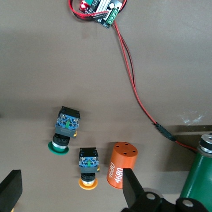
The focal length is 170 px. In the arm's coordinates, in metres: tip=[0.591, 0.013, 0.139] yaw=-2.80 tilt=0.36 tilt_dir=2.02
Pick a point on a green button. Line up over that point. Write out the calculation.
Green button: pixel (64, 130)
Spot straight below the gripper: (74, 112)
Offset right in the image ≈ -0.018 m
Offset up in the image ≈ -0.026 m
Image right, in the arm's axes = (cos(yaw), sin(yaw)) = (cos(-2.80), sin(-2.80)) = (-0.942, -0.335)
Image up, in the arm's axes = (-sin(yaw), cos(yaw)) = (0.335, -0.942)
Move = offset right * image right + offset up * image up = -0.018 * (-0.942, -0.335) + (-0.026) * (0.335, -0.942) = (0.008, 0.031) m
Goal = tip + move = (0.591, 0.013) + (0.008, 0.031) = (0.599, 0.044) m
Distance to move = sqrt(0.008^2 + 0.031^2) = 0.032 m
Already lined up (within 0.02 m)? 0.032 >= 0.02, so no
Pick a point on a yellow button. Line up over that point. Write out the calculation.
Yellow button: pixel (88, 168)
Spot straight below the gripper: (74, 112)
Offset right in the image ≈ 0.021 m
Offset up in the image ≈ -0.111 m
Image right, in the arm's axes = (cos(yaw), sin(yaw)) = (cos(-2.80), sin(-2.80)) = (-0.942, -0.335)
Image up, in the arm's axes = (-sin(yaw), cos(yaw)) = (0.335, -0.942)
Move = offset right * image right + offset up * image up = 0.021 * (-0.942, -0.335) + (-0.111) * (0.335, -0.942) = (-0.057, 0.098) m
Goal = tip + move = (0.591, 0.013) + (-0.057, 0.098) = (0.534, 0.111) m
Distance to move = sqrt((-0.057)^2 + 0.098^2) = 0.113 m
Already lined up (within 0.02 m)? 0.113 >= 0.02, so no
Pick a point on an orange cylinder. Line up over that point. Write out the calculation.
Orange cylinder: pixel (122, 165)
Spot straight below the gripper: (74, 112)
Offset right in the image ≈ 0.080 m
Offset up in the image ≈ -0.096 m
Image right, in the arm's axes = (cos(yaw), sin(yaw)) = (cos(-2.80), sin(-2.80)) = (-0.942, -0.335)
Image up, in the arm's axes = (-sin(yaw), cos(yaw)) = (0.335, -0.942)
Move = offset right * image right + offset up * image up = 0.080 * (-0.942, -0.335) + (-0.096) * (0.335, -0.942) = (-0.108, 0.064) m
Goal = tip + move = (0.591, 0.013) + (-0.108, 0.064) = (0.483, 0.077) m
Distance to move = sqrt((-0.108)^2 + 0.064^2) = 0.126 m
Already lined up (within 0.02 m)? 0.126 >= 0.02, so no
